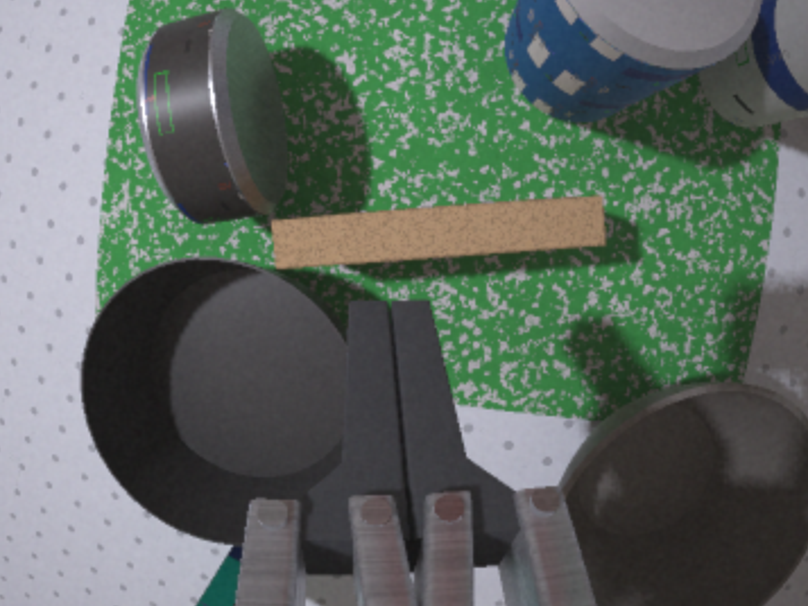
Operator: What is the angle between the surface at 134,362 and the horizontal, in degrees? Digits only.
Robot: 79
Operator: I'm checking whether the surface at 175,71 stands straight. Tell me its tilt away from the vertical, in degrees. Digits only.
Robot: 75
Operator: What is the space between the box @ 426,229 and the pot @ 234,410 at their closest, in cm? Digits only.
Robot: 0.5
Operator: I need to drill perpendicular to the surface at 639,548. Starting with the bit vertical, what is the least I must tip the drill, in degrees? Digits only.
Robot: 63
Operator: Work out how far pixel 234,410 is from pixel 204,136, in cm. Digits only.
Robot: 14.9
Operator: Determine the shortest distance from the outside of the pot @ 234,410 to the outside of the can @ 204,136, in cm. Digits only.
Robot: 1.3
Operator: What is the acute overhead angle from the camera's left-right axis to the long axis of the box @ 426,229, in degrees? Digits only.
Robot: 4
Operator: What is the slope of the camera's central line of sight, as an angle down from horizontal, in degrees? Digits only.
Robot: 80
